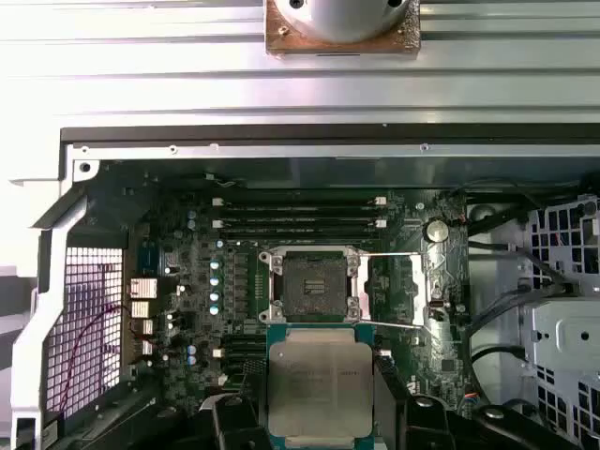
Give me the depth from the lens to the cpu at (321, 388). ~0.150 m
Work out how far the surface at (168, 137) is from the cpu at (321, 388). ~0.150 m
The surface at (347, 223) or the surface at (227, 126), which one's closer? the surface at (227, 126)
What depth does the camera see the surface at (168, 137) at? ~0.204 m
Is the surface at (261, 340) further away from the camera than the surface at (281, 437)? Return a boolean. true
